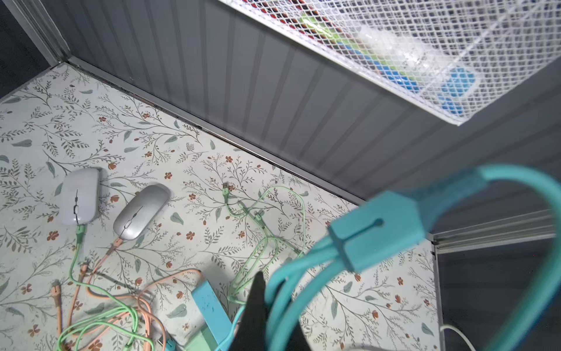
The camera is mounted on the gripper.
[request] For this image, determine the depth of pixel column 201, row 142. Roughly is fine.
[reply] approx. 52 centimeters
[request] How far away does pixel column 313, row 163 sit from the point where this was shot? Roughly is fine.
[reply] approx. 54 centimeters
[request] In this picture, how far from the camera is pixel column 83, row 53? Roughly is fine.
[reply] approx. 52 centimeters
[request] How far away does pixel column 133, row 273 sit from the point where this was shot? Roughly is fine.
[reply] approx. 36 centimeters
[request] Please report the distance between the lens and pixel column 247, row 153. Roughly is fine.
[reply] approx. 54 centimeters
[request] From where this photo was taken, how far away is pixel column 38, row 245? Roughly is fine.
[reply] approx. 35 centimeters
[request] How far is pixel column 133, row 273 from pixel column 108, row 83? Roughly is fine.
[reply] approx. 46 centimeters
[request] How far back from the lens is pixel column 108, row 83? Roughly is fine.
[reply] approx. 52 centimeters
